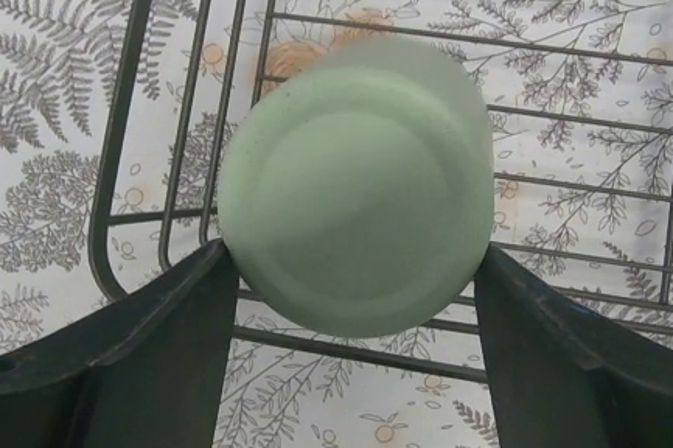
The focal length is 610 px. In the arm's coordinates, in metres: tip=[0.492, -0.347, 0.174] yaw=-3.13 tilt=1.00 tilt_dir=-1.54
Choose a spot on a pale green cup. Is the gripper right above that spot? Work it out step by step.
Pale green cup: pixel (358, 178)
Going straight down, the gripper lands at: (355, 258)
Error right in the picture ≈ 0.001 m
Error up in the picture ≈ 0.017 m
Picture right, in the arm's axes = (cos(yaw), sin(yaw)) = (cos(-3.13), sin(-3.13)) = (-1.000, -0.012)
Picture up, in the arm's axes = (-sin(yaw), cos(yaw)) = (0.012, -1.000)
Move = error right × picture right + error up × picture up = 0.001 × (-1.000, -0.012) + 0.017 × (0.012, -1.000) = (-0.001, -0.017) m
New position = tip + move = (0.492, -0.347) + (-0.001, -0.017) = (0.491, -0.364) m
Length of the move = √((-0.001)² + (-0.017)²) = 0.017 m
Lined up (within 0.02 m)? 0.017 < 0.02, so yes
